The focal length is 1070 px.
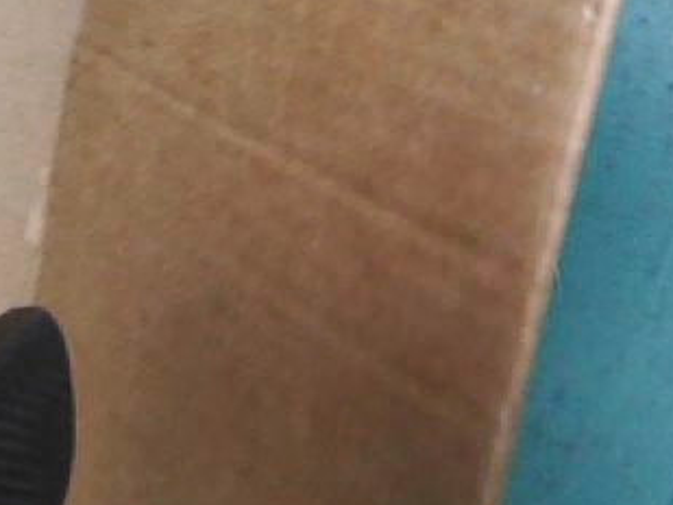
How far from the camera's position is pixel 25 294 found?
247mm

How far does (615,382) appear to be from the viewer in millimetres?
229

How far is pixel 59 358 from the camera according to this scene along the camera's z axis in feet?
0.403

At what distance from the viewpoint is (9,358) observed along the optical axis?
0.110 metres

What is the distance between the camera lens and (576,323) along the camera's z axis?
0.228 m

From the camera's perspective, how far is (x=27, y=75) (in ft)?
0.781

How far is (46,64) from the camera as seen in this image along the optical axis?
0.237 m

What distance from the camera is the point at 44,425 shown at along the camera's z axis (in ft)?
0.391

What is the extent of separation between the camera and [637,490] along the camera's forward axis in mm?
233
